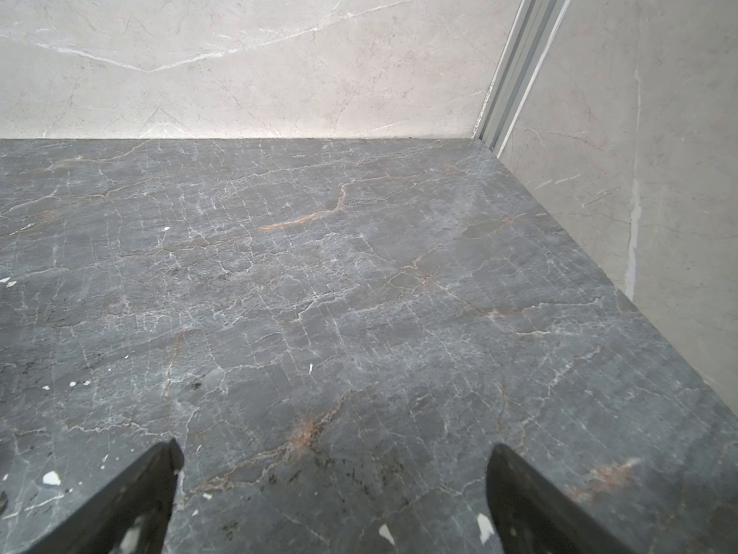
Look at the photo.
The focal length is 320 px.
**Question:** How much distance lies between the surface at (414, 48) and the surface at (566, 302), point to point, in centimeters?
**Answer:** 32.3 cm.

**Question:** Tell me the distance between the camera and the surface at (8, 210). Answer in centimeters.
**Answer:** 24.1 cm.

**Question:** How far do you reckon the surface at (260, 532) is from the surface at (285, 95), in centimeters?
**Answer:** 41.3 cm.

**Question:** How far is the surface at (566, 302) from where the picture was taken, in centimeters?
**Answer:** 27.0 cm.

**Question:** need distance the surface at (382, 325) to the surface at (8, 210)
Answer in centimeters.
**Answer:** 33.6 cm.

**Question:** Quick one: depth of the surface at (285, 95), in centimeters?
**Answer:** 39.0 cm.

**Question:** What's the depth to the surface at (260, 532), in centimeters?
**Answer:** 14.0 cm.

